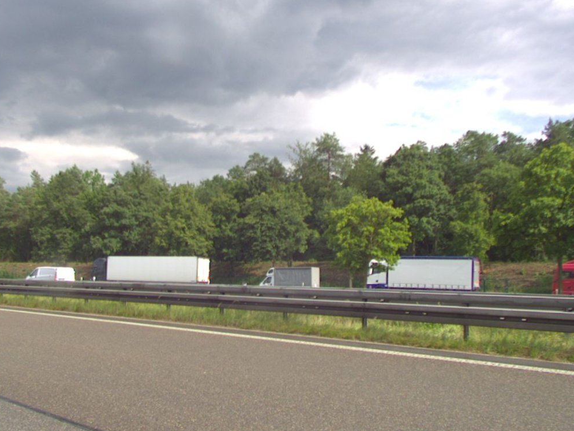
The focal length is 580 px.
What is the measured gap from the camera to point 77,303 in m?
18.0

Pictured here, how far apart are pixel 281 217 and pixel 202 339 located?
58.9 metres

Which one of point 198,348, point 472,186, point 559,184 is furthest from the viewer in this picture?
point 472,186

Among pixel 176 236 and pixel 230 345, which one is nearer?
pixel 230 345

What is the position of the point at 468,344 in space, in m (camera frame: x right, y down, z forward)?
(3.06, 2.15, 10.17)

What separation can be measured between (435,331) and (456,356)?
2.53m

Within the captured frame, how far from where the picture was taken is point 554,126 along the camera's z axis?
83206 mm

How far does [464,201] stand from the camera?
6763 centimetres

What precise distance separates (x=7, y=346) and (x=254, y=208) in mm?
62207

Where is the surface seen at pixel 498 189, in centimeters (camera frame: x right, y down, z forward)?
(2467, -276, 7214)

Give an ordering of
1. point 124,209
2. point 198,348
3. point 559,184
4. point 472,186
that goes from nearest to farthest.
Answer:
point 198,348
point 559,184
point 472,186
point 124,209

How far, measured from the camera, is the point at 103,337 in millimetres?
11293

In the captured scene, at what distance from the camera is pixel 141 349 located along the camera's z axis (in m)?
9.73

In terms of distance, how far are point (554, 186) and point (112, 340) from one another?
97.4ft

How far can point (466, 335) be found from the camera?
36.5ft

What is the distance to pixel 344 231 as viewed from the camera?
46.2 metres

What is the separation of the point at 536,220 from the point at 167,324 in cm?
2687

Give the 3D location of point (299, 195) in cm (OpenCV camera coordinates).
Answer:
(147, -245, 7651)

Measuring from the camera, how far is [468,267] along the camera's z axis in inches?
2083

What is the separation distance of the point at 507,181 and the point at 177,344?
66091mm

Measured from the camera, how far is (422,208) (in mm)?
66477

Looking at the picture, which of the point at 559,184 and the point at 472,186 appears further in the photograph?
the point at 472,186

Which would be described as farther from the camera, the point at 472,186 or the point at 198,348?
the point at 472,186
